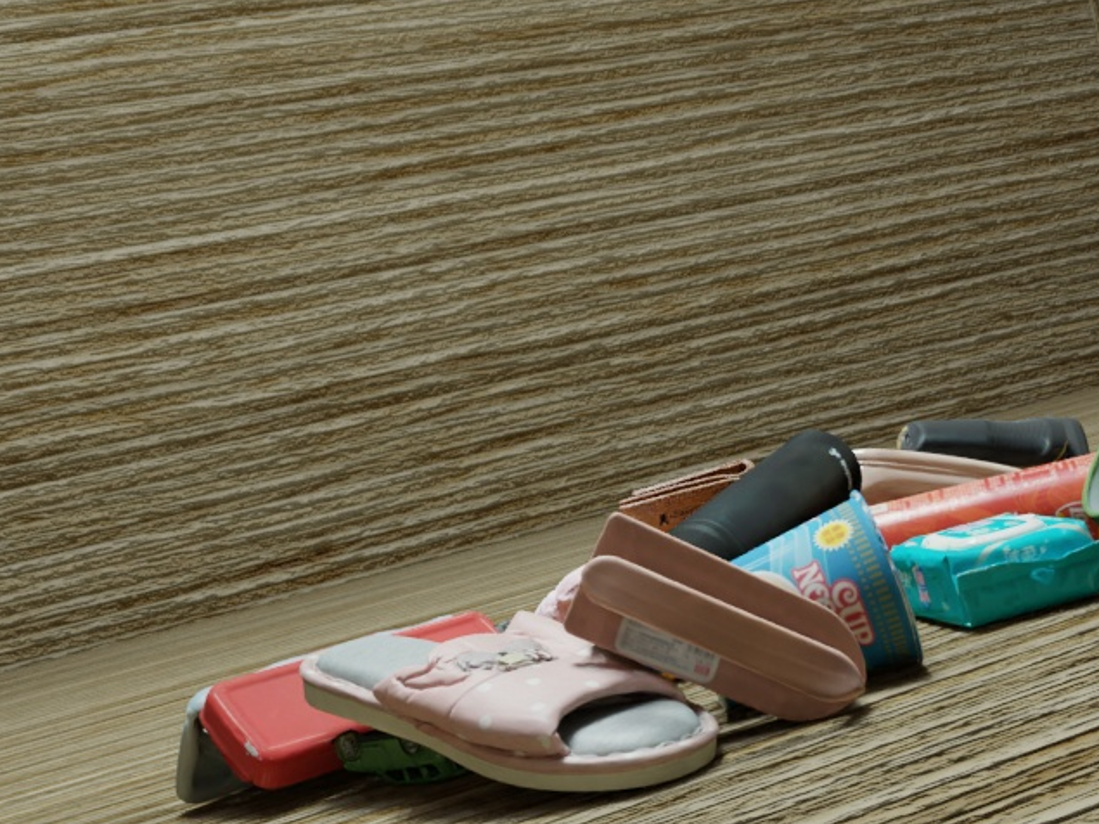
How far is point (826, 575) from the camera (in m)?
0.79
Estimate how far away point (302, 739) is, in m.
0.91
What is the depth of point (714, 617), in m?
0.73
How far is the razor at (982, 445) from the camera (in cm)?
133.2
